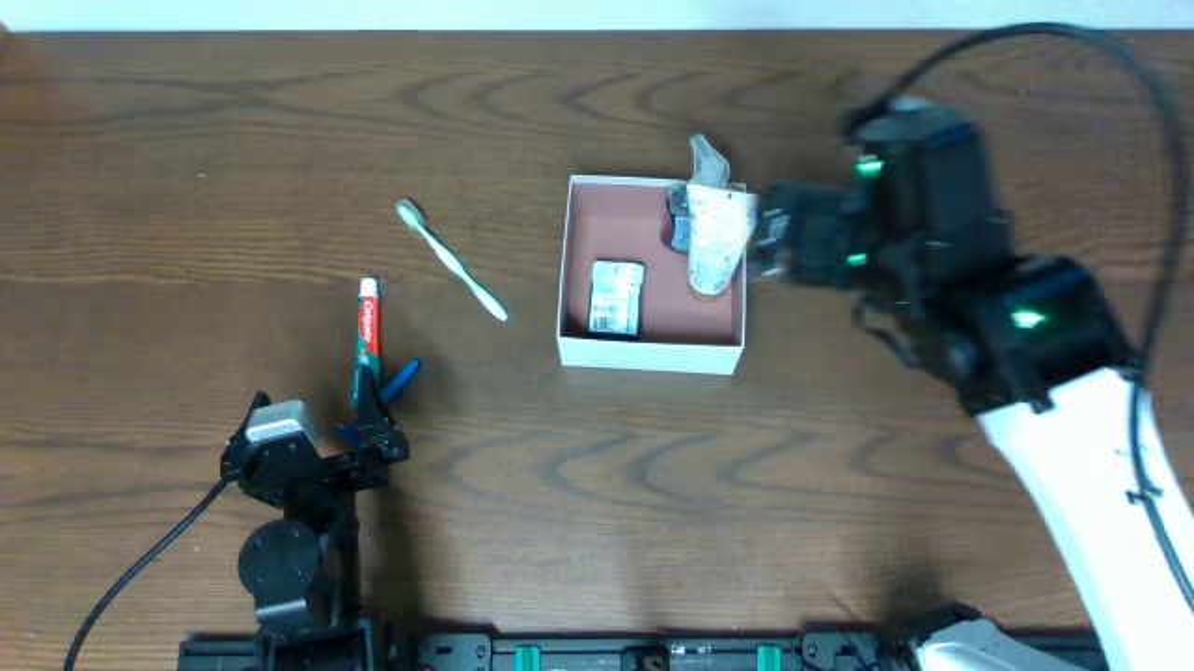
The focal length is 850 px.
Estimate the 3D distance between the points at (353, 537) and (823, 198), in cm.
44.9
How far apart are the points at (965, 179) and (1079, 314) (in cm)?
8.8
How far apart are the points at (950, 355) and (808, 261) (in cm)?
17.1
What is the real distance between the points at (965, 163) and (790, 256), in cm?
16.2
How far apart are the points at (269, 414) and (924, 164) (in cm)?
58.2
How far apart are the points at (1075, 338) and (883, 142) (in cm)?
14.0
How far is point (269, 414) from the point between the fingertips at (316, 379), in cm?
5.2
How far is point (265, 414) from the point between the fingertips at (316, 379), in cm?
5.4
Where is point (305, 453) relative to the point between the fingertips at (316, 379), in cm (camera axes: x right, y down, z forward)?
1.1, 5.8, -6.3
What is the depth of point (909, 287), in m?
0.488
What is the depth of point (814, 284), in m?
0.593
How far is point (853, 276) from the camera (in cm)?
55.5
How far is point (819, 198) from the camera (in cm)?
57.0
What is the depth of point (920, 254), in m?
0.465
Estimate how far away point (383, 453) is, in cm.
73.4
